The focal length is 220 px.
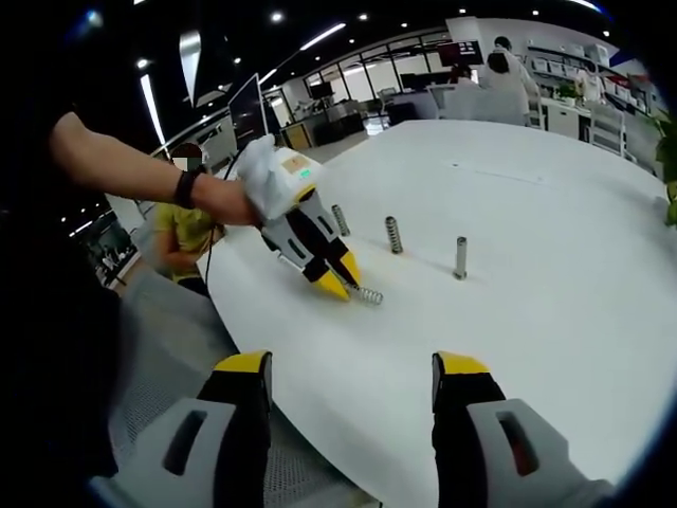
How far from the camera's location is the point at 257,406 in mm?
67

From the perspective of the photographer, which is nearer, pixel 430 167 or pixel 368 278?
pixel 368 278

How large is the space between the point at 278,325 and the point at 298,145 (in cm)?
546.6

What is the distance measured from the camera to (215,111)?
4.256 metres

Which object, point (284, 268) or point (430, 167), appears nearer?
point (284, 268)

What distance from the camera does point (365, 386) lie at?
19.6 cm

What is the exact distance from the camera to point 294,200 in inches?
8.02

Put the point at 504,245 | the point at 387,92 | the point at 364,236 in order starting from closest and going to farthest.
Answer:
1. the point at 504,245
2. the point at 364,236
3. the point at 387,92

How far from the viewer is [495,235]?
0.279 m

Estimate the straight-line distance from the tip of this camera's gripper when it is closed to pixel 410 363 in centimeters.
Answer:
10.3

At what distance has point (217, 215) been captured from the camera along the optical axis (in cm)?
23.9

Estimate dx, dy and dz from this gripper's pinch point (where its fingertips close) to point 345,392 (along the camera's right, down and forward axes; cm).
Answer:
(-0.7, 7.2, 7.1)

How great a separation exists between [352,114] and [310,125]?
1067 millimetres

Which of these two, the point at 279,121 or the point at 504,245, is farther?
the point at 279,121

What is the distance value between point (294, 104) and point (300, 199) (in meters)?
6.568

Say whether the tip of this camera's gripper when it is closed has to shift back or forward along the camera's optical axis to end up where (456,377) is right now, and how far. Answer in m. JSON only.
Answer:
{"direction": "back", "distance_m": 0.052}

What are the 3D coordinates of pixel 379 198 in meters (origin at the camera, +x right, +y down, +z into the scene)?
(0.064, -0.126, 0.456)

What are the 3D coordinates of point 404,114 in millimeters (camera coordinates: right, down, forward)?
(1122, -2881, 3731)

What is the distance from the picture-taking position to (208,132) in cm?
444.2

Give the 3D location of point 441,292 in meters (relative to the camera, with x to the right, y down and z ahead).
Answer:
(0.110, 0.040, 0.247)

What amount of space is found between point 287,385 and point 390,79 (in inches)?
259.74

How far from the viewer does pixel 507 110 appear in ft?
2.410

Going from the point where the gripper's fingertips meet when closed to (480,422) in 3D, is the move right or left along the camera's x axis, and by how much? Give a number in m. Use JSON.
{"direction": "right", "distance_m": 0.035}

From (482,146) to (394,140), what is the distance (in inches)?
14.12

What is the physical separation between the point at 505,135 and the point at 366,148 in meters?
0.536

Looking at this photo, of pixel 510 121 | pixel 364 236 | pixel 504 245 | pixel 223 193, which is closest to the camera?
pixel 223 193

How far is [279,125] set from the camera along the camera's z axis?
16.492 ft
